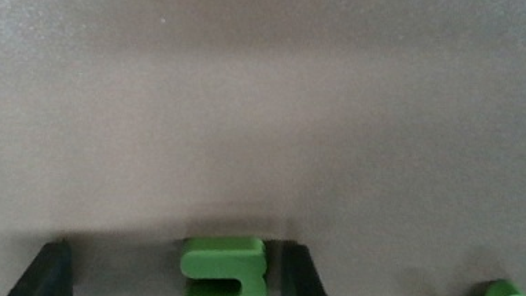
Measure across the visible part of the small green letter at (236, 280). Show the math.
True size: about 2.2 cm
Edges: (189, 282), (264, 280)
Size in pixels = sqrt((264 - 189)^2 + (282 - 280)^2) = 75 px
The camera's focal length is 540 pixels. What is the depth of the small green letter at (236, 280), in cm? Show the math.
Depth = focal length * true size / size in pixels = 540 * 2.2 / 75 = 15.8 cm
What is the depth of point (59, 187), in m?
0.15
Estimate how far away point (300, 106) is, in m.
0.14
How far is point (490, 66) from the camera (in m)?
0.14
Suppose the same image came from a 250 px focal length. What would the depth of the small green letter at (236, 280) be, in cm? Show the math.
Depth = focal length * true size / size in pixels = 250 * 2.2 / 75 = 7.3 cm
